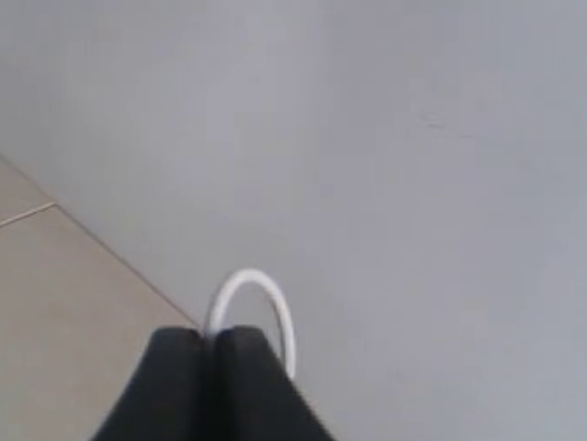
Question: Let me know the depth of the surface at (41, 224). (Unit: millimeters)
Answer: roughly 1052 millimeters

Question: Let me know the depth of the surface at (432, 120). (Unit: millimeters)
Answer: roughly 611 millimeters

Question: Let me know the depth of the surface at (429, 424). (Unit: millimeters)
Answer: roughly 740 millimeters

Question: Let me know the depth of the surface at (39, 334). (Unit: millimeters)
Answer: roughly 907 millimeters

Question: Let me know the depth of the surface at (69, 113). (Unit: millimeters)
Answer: roughly 984 millimeters

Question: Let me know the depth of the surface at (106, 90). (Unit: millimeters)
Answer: roughly 906 millimeters

